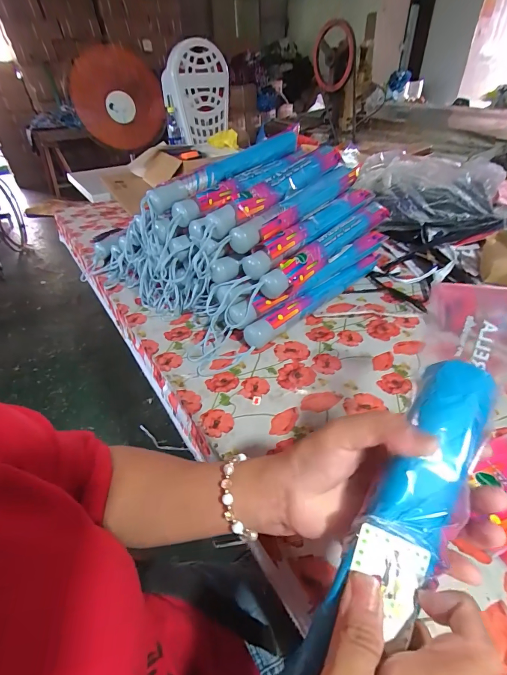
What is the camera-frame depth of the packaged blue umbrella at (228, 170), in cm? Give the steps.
Opposite edges: (148, 205), (296, 135)
Real size across the line of sight ≈ 29.0 cm
Size in pixels = √((296 − 148)² + (205 − 135)²) = 164 px
Focal length ≈ 320 px
Distance = focal length × real size ÷ size in pixels = 320 × 29.0 ÷ 164 = 56.6 cm
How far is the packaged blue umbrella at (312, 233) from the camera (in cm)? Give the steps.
Opposite edges: (244, 273), (367, 190)
Real size across the line of sight ≈ 25.7 cm
Size in pixels = √((367 − 244)² + (273 − 190)²) = 148 px
Distance = focal length × real size ÷ size in pixels = 320 × 25.7 ÷ 148 = 55.6 cm
